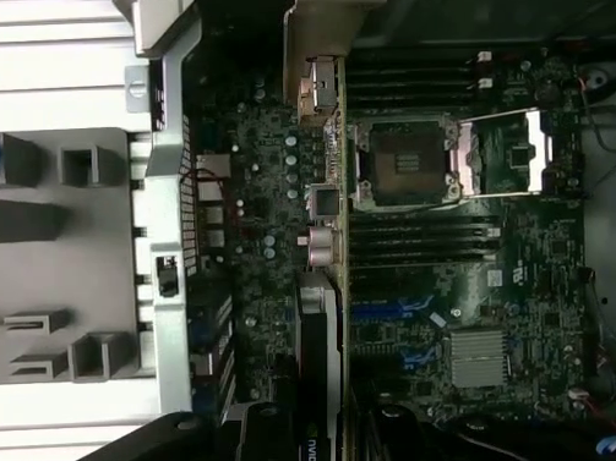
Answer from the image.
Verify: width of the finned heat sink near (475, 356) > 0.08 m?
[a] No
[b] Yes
a
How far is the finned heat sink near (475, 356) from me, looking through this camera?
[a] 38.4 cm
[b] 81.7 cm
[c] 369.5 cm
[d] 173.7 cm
a
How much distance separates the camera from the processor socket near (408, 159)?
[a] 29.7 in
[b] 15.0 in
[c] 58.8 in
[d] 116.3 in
b
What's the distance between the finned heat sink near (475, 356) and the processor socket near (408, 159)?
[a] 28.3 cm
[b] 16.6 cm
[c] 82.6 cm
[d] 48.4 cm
b
